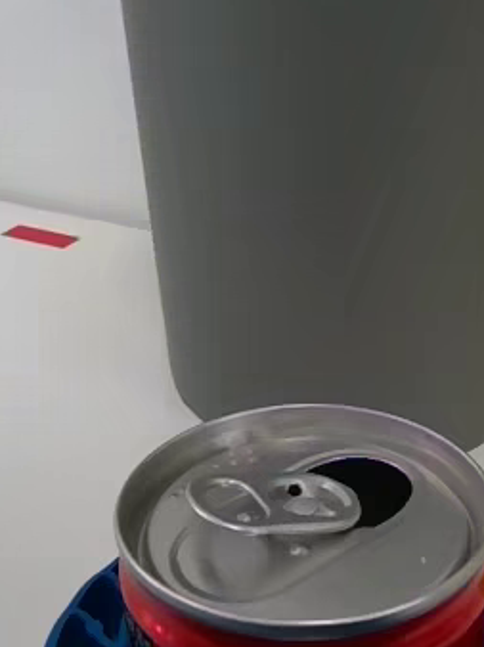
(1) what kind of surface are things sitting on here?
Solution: they're on a plain white surface, like a tabletop.
(2) How far away does the gray bin at [396, 66] sit from the point where this was shot (cm)?
Solution: approximately 19.9 cm
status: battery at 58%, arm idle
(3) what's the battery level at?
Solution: 58%
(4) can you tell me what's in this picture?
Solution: an opened red drink can with a silver top is up close in front of a big gray container on a white surface, with a bit of something blue beside the can and a small red strip off to the left.
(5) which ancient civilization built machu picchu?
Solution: the inca
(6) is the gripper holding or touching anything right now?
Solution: i can't tell for sure, since no gripper fingers are clearly visible, though there's a can right up close at the bottom of the view.
